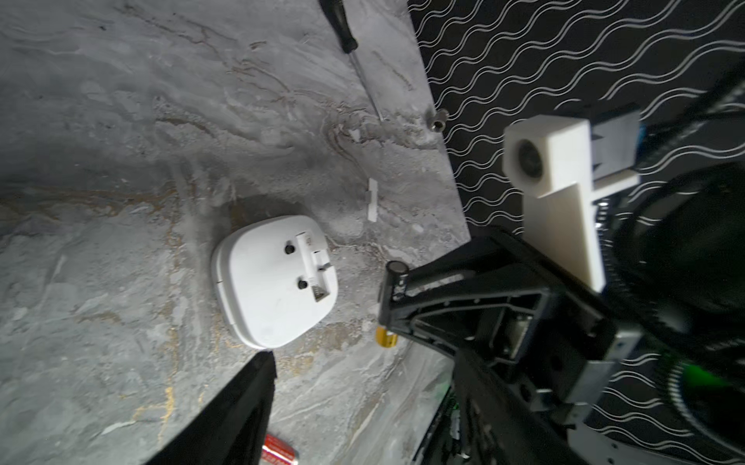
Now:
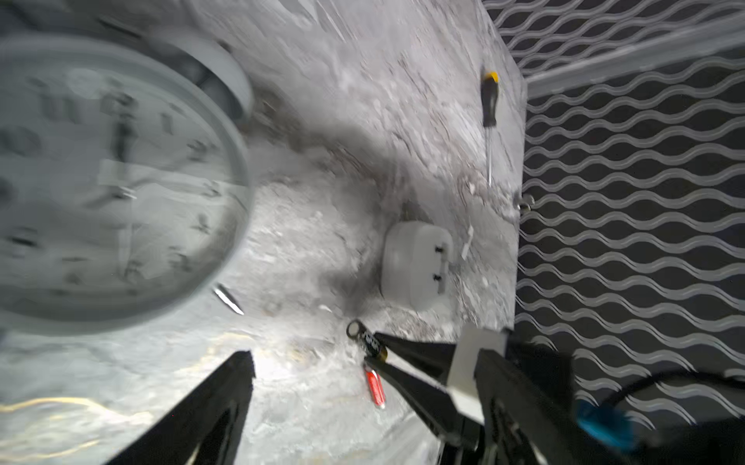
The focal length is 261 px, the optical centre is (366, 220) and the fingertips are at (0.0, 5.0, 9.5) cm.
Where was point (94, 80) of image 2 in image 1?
out of view
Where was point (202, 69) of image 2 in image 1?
out of view
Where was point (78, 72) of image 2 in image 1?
out of view
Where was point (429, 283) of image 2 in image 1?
[296, 294]
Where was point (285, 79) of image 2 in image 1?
out of view
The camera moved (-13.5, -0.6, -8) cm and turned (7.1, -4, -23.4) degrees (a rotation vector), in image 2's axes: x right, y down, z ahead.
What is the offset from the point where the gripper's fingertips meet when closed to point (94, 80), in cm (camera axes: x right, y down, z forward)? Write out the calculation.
Same point in image 1: out of view, so can't triangulate
Depth ≈ 9.9 cm
Right of the camera ≈ -10.4 cm
Down from the camera ≈ -5.0 cm
Offset = (right, down, depth) − fingertips = (-10.4, -5.0, 9.9) − (0.0, 5.0, 9.5) = (-10.4, -10.0, 0.4) cm
Between the fingers? no
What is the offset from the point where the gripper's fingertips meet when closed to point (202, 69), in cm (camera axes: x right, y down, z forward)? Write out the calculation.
Same point in image 1: out of view, so can't triangulate
Depth ≈ 12.5 cm
Right of the camera ≈ -7.9 cm
Down from the camera ≈ -6.8 cm
Offset = (right, down, depth) − fingertips = (-7.9, -6.8, 12.5) − (0.0, 5.0, 9.5) = (-7.9, -11.8, 3.0) cm
Between the fingers? no
